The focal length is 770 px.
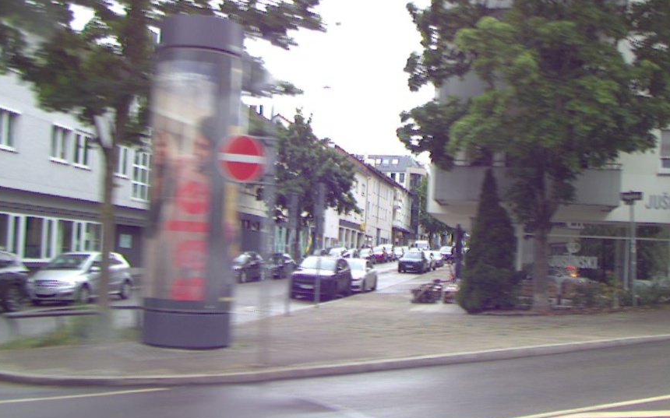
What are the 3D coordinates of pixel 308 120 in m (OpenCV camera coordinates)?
(-1.80, -5.65, 51.24)

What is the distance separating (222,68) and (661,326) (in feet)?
30.7

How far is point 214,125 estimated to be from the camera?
11476mm

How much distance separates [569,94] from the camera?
15987mm

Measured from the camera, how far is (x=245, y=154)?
9.88 metres

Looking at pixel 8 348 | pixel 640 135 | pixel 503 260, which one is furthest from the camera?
pixel 503 260

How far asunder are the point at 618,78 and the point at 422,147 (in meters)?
6.43

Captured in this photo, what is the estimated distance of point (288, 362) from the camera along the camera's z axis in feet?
32.3

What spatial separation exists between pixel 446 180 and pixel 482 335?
401 inches

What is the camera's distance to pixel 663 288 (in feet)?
77.0

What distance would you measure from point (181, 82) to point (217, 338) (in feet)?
12.2

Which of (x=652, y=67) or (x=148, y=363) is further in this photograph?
(x=652, y=67)

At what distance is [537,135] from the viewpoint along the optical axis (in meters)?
16.1

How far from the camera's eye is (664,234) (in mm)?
23719

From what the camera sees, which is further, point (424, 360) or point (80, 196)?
point (80, 196)

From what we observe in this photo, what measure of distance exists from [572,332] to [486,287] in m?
7.48

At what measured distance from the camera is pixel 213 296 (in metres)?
11.5

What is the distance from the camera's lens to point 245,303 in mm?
25231

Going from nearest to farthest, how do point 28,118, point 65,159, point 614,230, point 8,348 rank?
1. point 8,348
2. point 614,230
3. point 28,118
4. point 65,159

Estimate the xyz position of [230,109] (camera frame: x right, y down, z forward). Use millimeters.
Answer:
(-1595, -1466, 11817)

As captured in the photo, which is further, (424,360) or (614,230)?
(614,230)

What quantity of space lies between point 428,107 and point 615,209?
23.6 ft

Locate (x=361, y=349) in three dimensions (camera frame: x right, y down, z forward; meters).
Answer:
(0.38, 1.97, 11.12)
